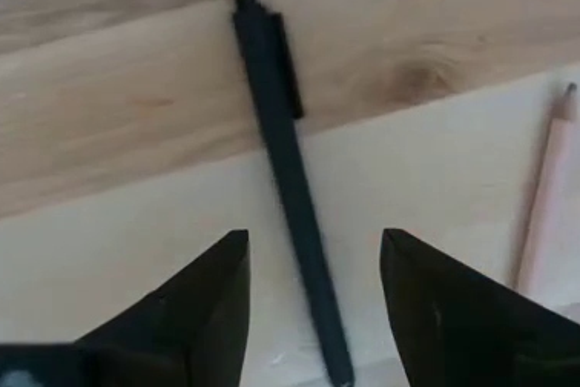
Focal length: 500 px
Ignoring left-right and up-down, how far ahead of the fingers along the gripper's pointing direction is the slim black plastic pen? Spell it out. four centimetres
